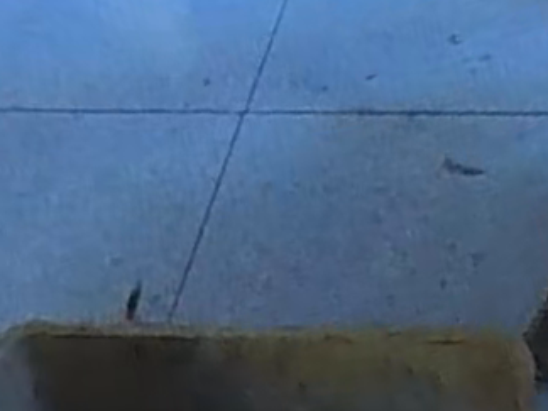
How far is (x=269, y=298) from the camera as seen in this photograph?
86.4cm

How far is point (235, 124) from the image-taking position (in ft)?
3.462

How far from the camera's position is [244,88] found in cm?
110.4

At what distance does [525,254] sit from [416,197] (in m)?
0.124

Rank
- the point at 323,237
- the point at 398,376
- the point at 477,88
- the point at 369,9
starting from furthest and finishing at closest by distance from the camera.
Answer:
1. the point at 369,9
2. the point at 477,88
3. the point at 323,237
4. the point at 398,376

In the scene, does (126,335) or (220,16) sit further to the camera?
(220,16)

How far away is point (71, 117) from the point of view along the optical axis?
1.114m

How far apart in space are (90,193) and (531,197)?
1.359 feet

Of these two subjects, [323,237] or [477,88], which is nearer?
[323,237]

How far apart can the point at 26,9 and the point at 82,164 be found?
41.1 cm

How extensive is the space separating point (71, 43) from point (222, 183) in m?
0.401

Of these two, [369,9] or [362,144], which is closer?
[362,144]

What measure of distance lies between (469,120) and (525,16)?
0.637 feet

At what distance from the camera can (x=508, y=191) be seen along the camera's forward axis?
0.897 m

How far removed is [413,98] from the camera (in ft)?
3.339

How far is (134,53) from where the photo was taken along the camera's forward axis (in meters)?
1.231

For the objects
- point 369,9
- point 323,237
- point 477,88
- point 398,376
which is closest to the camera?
point 398,376

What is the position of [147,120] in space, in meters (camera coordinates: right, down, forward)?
(-0.127, -0.087, 1.084)

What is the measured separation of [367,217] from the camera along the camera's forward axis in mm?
898

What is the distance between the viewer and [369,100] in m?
1.026

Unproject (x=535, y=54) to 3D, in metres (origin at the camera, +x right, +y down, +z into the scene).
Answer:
(0.266, -0.153, 1.043)

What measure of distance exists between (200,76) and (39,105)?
171mm

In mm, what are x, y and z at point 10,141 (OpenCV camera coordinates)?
(-268, -67, 1107)
